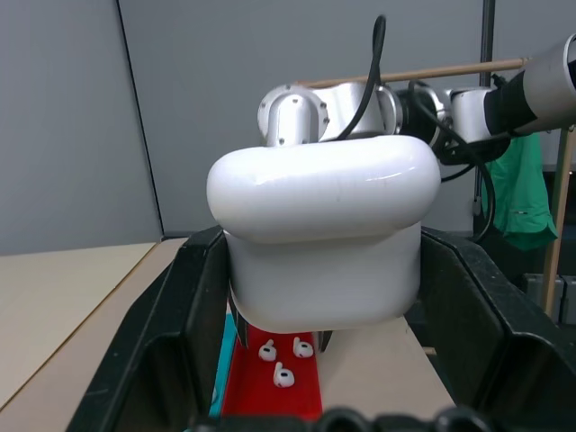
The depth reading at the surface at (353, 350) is 337 millimeters.
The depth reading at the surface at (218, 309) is 82 millimeters.
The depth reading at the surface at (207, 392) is 70 millimeters.
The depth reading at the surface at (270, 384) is 299 millimeters.
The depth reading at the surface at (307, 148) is 79 millimeters.
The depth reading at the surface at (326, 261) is 87 millimeters.
